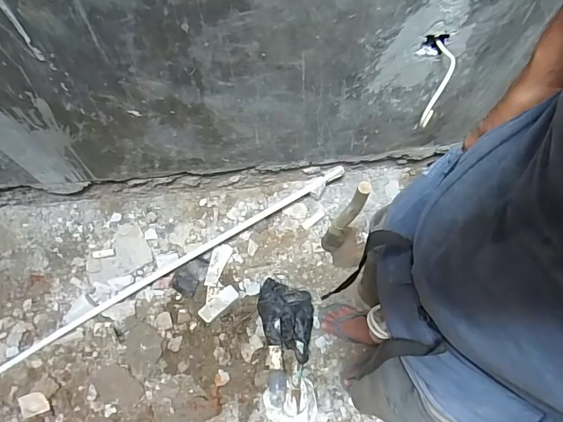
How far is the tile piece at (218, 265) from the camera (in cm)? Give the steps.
Endpoints: (226, 244), (205, 285)
Physical size ≈ 16.9 cm
Apparent size = √((226 - 205)² + (285 - 244)²) = 46 px
Focal length ≈ 420 px
Distance from the camera = focal length × physical size / apparent size = 420 × 16.9 / 46 = 154.3 cm
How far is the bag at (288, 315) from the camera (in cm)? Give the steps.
Endpoints: (300, 289), (300, 364)
Physical size ≈ 25.1 cm
Apparent size = 364 - 289 = 75 px
Distance from the camera = focal length × physical size / apparent size = 420 × 25.1 / 75 = 140.6 cm
